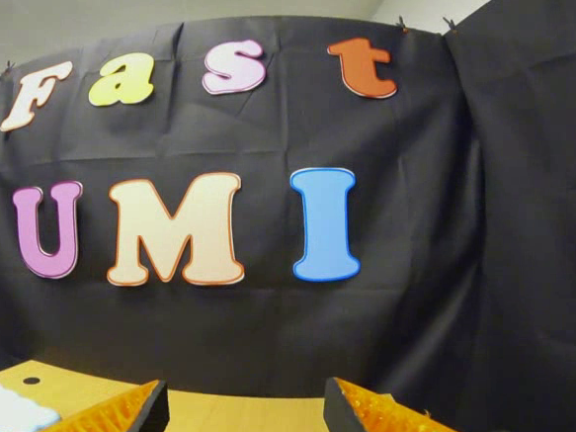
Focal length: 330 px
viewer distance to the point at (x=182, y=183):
79 cm.
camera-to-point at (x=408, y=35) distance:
92 cm.
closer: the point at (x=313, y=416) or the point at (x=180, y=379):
The point at (x=313, y=416).
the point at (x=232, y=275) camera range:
75 cm.
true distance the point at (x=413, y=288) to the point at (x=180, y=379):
68 cm.
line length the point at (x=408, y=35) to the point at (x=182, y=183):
99 cm.
